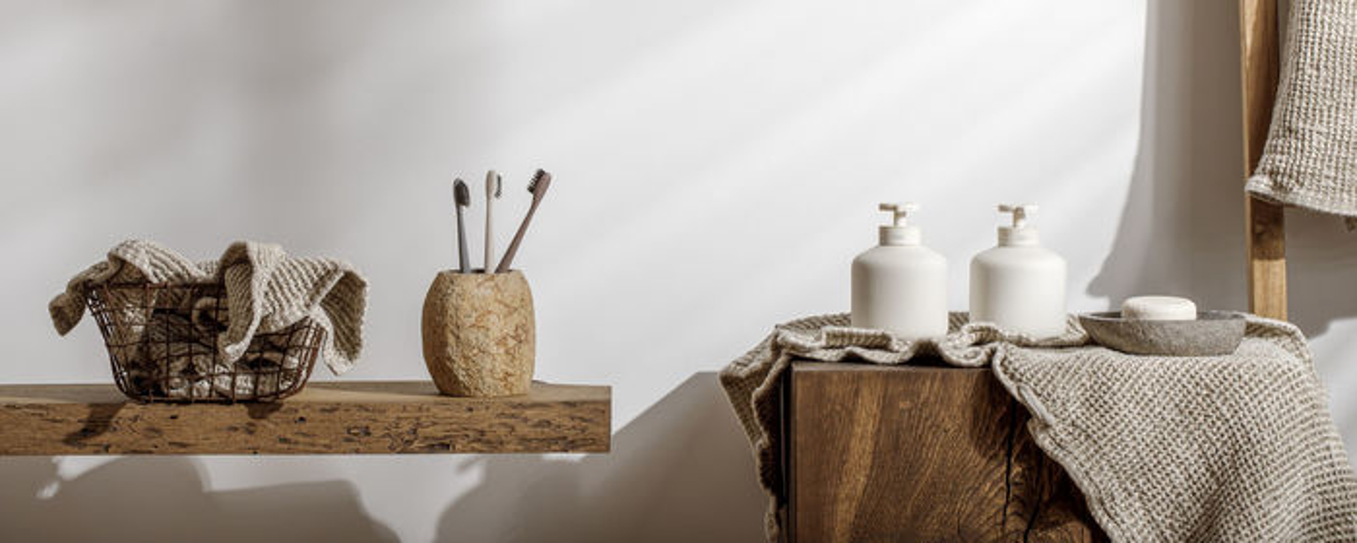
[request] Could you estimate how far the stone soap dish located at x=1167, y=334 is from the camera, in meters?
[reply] roughly 1.476 m
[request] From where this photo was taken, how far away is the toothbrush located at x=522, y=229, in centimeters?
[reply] roughly 160.0 cm
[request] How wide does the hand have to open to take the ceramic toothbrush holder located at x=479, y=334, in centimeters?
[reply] roughly 10.0 cm
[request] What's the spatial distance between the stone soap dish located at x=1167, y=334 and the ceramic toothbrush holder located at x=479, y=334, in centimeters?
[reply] roughly 60.0 cm
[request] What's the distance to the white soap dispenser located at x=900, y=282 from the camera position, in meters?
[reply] roughly 1.553 m
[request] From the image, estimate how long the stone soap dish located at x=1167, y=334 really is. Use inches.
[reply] roughly 5.3 in
